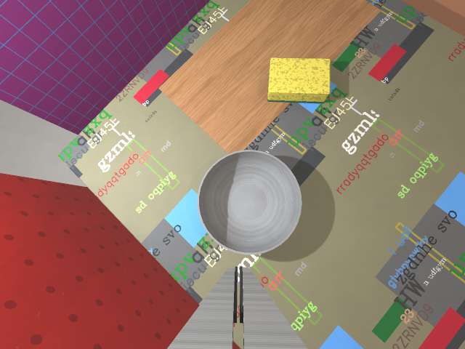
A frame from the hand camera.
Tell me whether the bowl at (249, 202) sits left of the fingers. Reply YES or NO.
NO.
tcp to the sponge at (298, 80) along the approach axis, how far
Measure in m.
0.343 metres.
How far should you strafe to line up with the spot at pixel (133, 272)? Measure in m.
Left 0.222 metres.
